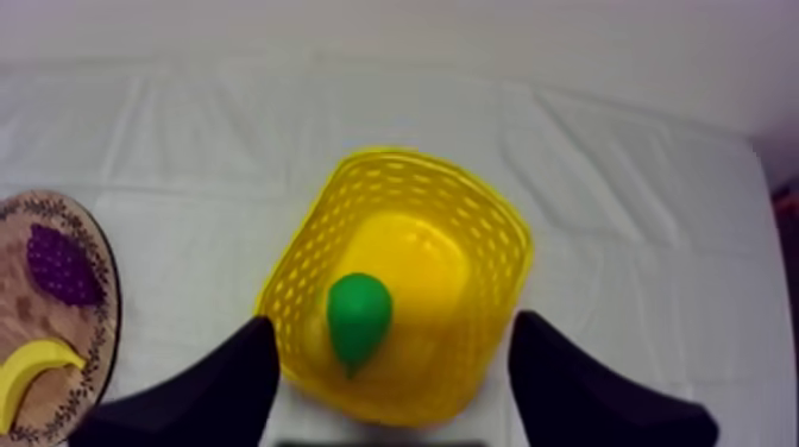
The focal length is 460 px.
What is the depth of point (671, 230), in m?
0.505
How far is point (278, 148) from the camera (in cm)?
48.5
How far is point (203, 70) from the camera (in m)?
0.510
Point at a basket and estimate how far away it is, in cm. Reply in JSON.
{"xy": [409, 224], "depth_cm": 46.4}
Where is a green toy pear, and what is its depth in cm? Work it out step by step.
Location: (359, 298)
Opposite edges: (359, 274), (359, 369)
Span in the image = 369 - 274 = 95 px
True span: about 8.7 cm
Distance from the camera = focal length * true span / span in the image = 460 * 8.7 / 95 = 42.1 cm
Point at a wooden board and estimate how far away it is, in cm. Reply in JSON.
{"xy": [37, 316], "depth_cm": 38.5}
